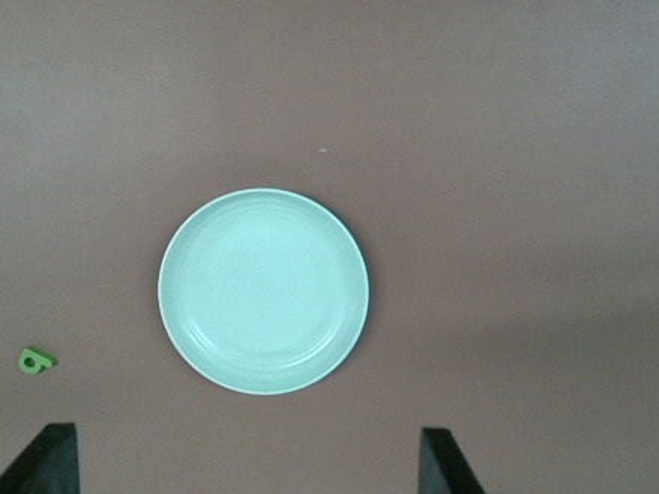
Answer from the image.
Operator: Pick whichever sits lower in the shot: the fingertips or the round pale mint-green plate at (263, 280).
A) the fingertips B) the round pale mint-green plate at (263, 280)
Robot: A) the fingertips
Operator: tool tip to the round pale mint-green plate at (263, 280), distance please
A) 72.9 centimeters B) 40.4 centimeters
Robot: B) 40.4 centimeters
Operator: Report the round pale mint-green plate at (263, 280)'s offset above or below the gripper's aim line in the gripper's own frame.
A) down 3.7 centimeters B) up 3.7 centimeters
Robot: A) down 3.7 centimeters
